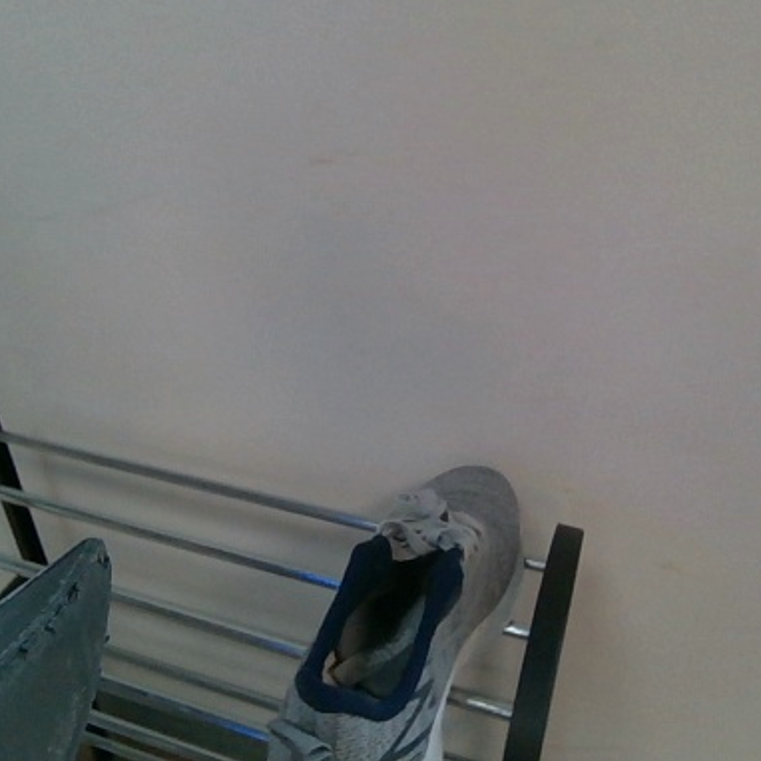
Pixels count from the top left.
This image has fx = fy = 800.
<question>Is the gap between the fingertips and the grey sneaker smaller than 16 in? Write 1 for yes and 0 for no.</question>
<answer>1</answer>
